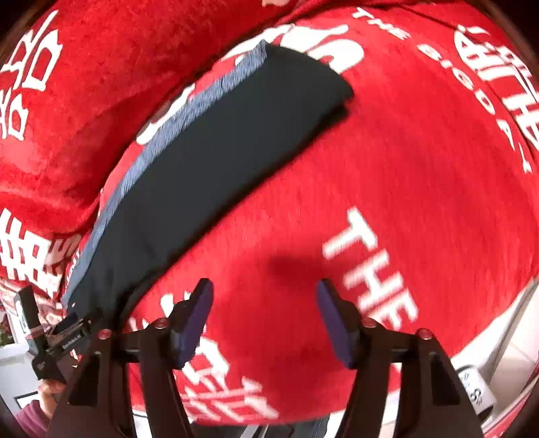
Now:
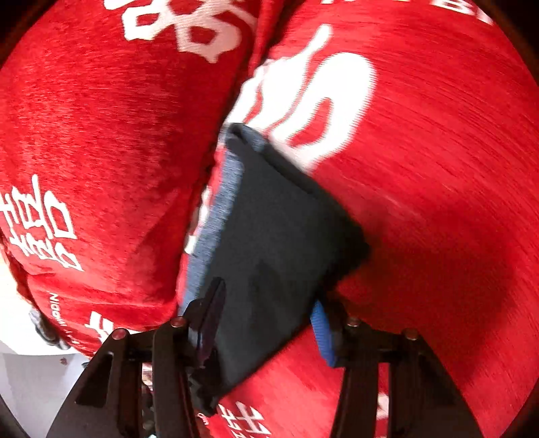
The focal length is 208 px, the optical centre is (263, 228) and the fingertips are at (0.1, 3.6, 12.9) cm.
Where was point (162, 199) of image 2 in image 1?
[155, 76]
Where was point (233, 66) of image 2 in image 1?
[270, 14]
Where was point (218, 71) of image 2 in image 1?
[261, 11]
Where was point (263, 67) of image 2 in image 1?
[290, 26]
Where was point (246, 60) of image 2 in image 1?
[280, 16]
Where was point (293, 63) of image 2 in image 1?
[314, 33]
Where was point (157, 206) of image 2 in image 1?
[146, 79]
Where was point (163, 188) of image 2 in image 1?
[164, 65]
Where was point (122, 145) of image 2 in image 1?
[165, 15]
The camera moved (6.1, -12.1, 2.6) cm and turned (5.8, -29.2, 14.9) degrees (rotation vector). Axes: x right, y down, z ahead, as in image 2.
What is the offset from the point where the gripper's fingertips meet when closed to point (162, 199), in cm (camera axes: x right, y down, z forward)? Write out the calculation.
Same point in image 1: (155, 76)
Lens distortion: too large to triangulate
Depth by eye ≈ 25.6 cm
Right of the camera ≈ -13.7 cm
Down from the camera ≈ -3.8 cm
From the fingertips = (right, down, depth) - fingertips = (-13.7, -3.8, 25.6) - (0.1, 3.6, 12.9) = (-13.8, -7.4, 12.7) cm
Between the fingers? no
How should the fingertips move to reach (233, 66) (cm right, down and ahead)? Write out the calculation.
Same point in image 1: (270, 14)
Lens distortion: too large to triangulate
Depth by eye ≈ 17.8 cm
Right of the camera ≈ -3.4 cm
Down from the camera ≈ -18.2 cm
From the fingertips = (right, down, depth) - fingertips = (-3.4, -18.2, 17.8) - (0.1, 3.6, 12.9) = (-3.5, -21.8, 4.9) cm
Between the fingers? no
